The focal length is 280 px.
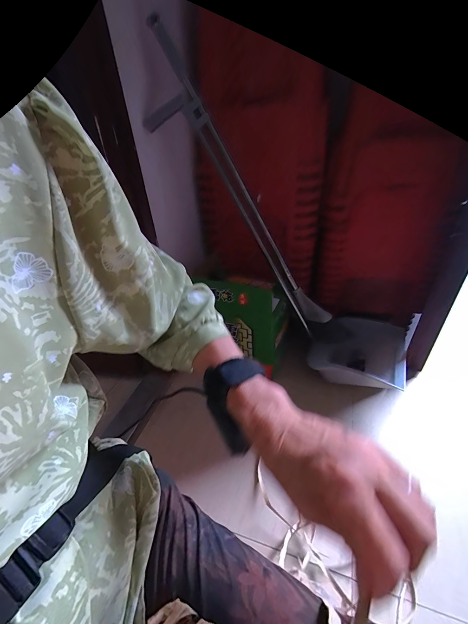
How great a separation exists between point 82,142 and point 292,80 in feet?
2.54

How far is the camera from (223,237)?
97.7 cm

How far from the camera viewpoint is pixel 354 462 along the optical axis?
183mm

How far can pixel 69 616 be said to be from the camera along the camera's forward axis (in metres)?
0.19

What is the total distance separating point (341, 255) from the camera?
1.01m

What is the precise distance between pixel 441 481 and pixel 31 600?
1.10 metres

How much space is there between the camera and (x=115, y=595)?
9.20 inches

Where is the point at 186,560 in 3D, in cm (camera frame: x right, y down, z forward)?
(-4.3, 22.8, 26.0)

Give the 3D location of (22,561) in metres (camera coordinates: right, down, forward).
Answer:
(-0.140, 0.165, 0.187)

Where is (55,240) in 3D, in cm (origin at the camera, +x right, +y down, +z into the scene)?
(-11.6, -4.6, 18.4)

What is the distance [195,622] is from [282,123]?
39.73 inches

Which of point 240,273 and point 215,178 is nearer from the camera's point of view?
point 215,178

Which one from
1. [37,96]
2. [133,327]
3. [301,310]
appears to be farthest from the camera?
[301,310]

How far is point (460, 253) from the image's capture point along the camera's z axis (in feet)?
2.80

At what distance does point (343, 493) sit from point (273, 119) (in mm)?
980

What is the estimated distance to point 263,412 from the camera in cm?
23.7

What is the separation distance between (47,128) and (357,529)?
297 millimetres

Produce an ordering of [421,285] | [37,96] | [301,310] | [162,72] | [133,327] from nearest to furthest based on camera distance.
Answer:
[37,96]
[133,327]
[162,72]
[301,310]
[421,285]

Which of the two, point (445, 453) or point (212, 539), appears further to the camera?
point (445, 453)

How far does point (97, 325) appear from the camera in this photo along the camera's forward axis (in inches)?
9.19

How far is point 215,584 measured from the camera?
0.24m

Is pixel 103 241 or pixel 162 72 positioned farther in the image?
pixel 162 72
